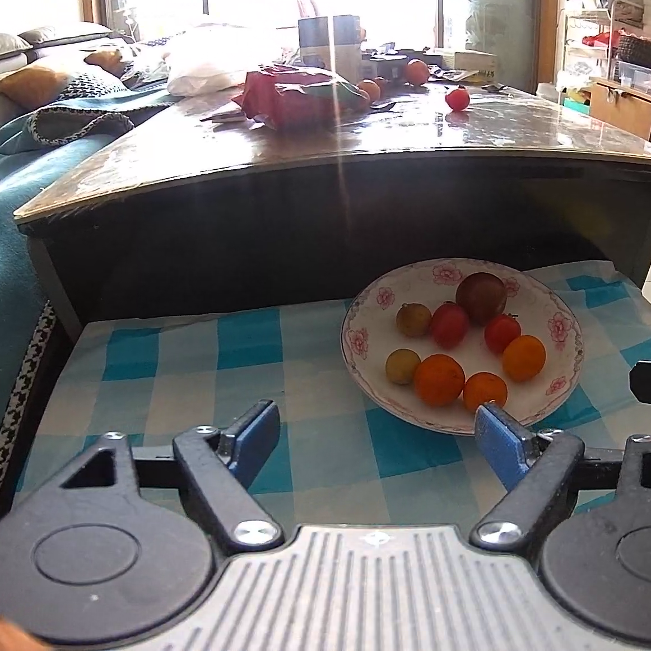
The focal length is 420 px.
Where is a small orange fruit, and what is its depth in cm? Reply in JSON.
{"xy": [523, 358], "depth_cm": 27.3}
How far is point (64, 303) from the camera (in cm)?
31.2
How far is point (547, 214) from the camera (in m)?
0.34
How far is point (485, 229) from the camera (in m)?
0.34
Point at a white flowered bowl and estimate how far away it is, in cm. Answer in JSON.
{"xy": [371, 336], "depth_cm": 31.4}
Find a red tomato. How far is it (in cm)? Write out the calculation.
Position in the image: (505, 328)
Endpoints: (487, 346), (514, 318)
Apparent span = √((514 - 487)² + (346 - 318)²) = 39 px
Physical span ≈ 2.9 cm
Depth = focal length · physical span / apparent span = 420 · 2.9 / 39 = 31.2 cm
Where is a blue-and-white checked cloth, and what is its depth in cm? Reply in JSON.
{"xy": [143, 379], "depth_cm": 29.6}
